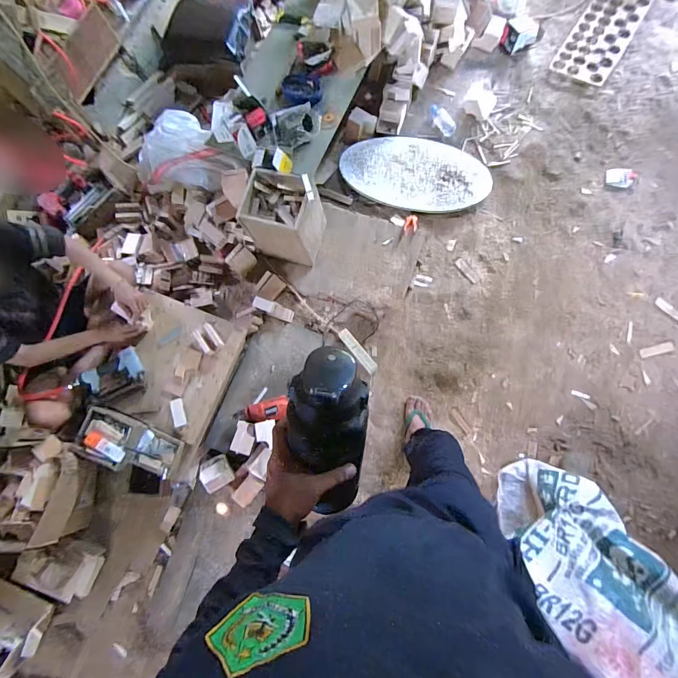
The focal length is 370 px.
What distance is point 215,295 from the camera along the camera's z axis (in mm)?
1522

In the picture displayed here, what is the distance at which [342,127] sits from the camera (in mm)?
1572

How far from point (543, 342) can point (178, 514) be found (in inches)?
59.73

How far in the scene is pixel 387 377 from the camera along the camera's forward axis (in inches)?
55.20

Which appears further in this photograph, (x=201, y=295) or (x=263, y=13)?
(x=263, y=13)

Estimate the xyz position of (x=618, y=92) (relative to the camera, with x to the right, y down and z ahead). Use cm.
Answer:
(114.6, -101.1, 152.0)

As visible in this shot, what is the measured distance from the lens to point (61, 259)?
1328 millimetres

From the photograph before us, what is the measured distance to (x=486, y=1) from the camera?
1558 millimetres

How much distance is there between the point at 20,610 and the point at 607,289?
2416 mm

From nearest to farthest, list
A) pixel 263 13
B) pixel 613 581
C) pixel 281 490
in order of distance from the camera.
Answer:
pixel 281 490 → pixel 613 581 → pixel 263 13

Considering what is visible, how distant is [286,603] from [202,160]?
162.4cm

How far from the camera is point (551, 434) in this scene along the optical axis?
131.9 cm

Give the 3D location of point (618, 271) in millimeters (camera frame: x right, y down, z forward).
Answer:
(1063, -255, 1393)

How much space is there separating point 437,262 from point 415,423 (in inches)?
25.24

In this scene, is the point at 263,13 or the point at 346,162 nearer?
the point at 346,162

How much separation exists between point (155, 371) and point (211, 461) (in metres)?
0.387

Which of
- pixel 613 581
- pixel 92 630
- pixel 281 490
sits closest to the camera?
pixel 281 490

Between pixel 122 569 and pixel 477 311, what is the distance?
1.651m

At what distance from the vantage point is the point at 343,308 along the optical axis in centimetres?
147.0

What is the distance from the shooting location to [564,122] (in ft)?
5.048

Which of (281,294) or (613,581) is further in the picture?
(281,294)

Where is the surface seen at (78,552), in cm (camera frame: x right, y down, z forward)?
(-93.8, 76.8, 130.2)

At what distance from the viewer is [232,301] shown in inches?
59.62
